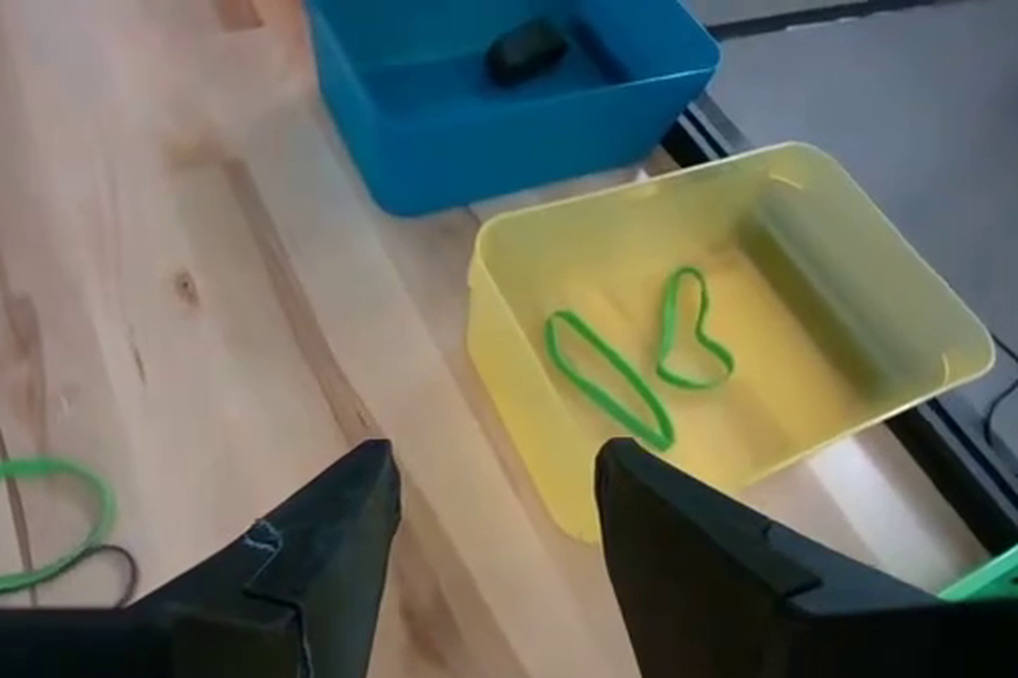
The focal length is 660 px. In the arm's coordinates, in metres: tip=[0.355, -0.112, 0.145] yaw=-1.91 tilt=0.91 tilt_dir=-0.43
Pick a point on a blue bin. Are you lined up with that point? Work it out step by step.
Blue bin: at (458, 140)
Spot straight below the gripper: (422, 627)
Offset right in the image ≈ 0.006 m
Offset up in the image ≈ 0.191 m
Image right, in the arm's axes = (cos(yaw), sin(yaw)) = (cos(-1.91), sin(-1.91)) = (-0.333, -0.943)
Image up, in the arm's axes = (-sin(yaw), cos(yaw)) = (0.943, -0.333)
Move = offset right · image right + offset up · image up = 0.006 · (-0.333, -0.943) + 0.191 · (0.943, -0.333) = (0.178, -0.069) m
New position = tip + move = (0.355, -0.112) + (0.178, -0.069) = (0.533, -0.181) m
Distance to move = √(0.178² + (-0.069)²) = 0.191 m
Lined up (within 0.02 m)? 0.191 ≥ 0.02, so no
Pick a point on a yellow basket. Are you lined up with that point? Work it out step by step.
Yellow basket: at (855, 336)
Spot straight below the gripper: (422, 627)
Offset right in the image ≈ 0.199 m
Offset up in the image ≈ 0.130 m
Image right, in the arm's axes = (cos(yaw), sin(yaw)) = (cos(-1.91), sin(-1.91)) = (-0.333, -0.943)
Image up, in the arm's axes = (-sin(yaw), cos(yaw)) = (0.943, -0.333)
Move = offset right · image right + offset up · image up = 0.199 · (-0.333, -0.943) + 0.130 · (0.943, -0.333) = (0.056, -0.231) m
New position = tip + move = (0.355, -0.112) + (0.056, -0.231) = (0.411, -0.343) m
Distance to move = √(0.056² + (-0.231)²) = 0.238 m
Lined up (within 0.02 m)? 0.238 ≥ 0.02, so no
